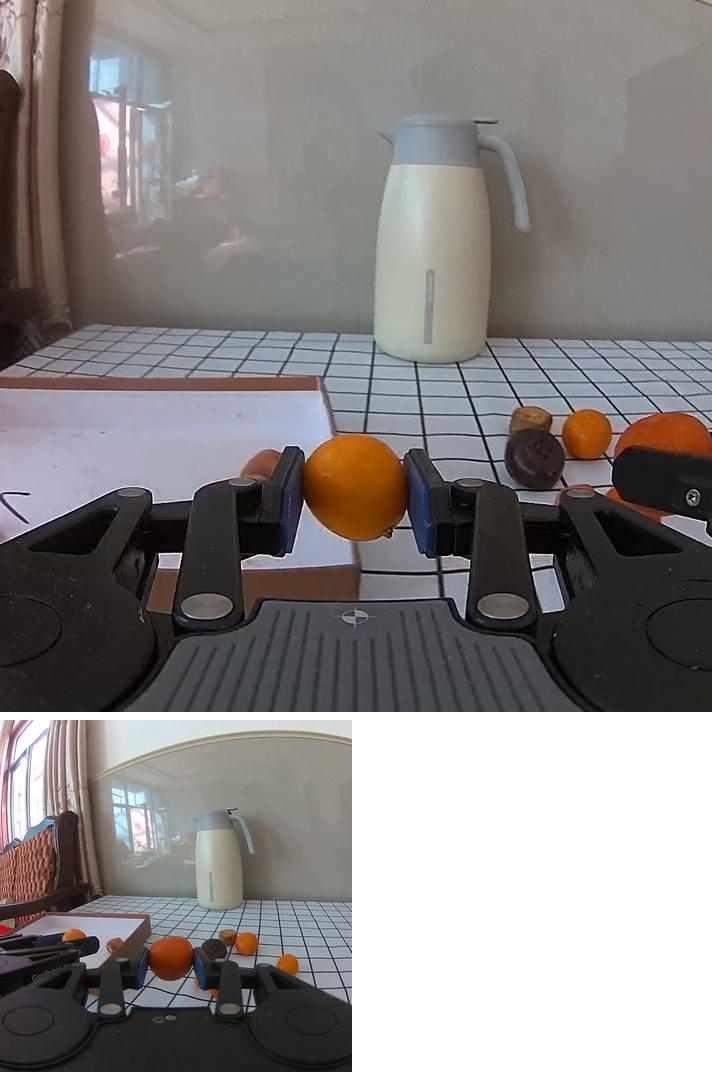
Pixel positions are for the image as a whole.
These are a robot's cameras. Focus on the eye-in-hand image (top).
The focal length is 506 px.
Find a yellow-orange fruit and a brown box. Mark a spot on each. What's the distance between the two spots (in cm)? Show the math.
Yellow-orange fruit: at (354, 486), depth ~ 13.2 cm
Brown box: at (86, 386), depth ~ 36.2 cm
Gap across the image ~ 21.5 cm
Depth gap = 36.2 - 13.2 = 23.0 cm
Distance = sqrt(gap across the image**2 + depth gap**2) = sqrt(21.5**2 + 23.0**2) = 31.5 cm
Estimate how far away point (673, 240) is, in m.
0.62
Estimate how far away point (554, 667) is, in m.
0.05
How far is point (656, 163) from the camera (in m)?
0.60
